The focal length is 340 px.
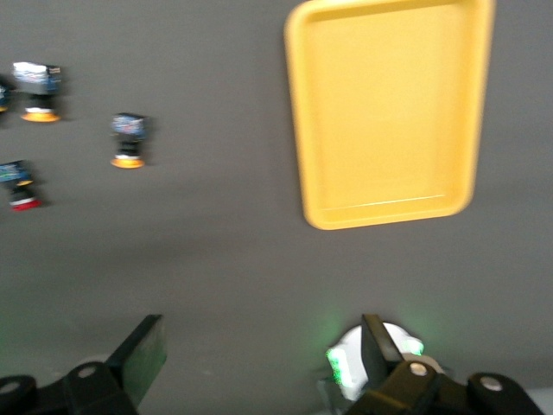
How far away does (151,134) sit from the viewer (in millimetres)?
519

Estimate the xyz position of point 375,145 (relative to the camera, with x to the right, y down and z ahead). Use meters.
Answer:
(0.152, -0.100, 0.528)

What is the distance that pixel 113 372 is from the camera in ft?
0.372

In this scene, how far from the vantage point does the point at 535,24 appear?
46.1 cm

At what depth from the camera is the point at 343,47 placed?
0.467m

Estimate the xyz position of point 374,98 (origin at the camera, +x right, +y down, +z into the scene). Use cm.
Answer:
(14.3, -16.5, 49.7)

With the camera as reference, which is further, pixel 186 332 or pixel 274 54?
pixel 186 332

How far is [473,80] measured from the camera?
469mm

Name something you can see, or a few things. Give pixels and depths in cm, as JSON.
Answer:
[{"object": "yellow tray", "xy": [389, 113], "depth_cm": 50.6}]

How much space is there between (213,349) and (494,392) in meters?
0.696

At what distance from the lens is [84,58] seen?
0.472 m

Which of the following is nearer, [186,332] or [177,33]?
[177,33]

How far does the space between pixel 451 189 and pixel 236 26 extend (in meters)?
0.422

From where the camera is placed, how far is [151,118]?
20.04 inches

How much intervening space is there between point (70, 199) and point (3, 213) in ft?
0.409

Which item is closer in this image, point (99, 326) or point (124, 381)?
point (124, 381)

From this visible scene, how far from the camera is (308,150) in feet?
1.664

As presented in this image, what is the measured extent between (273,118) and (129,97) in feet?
0.713
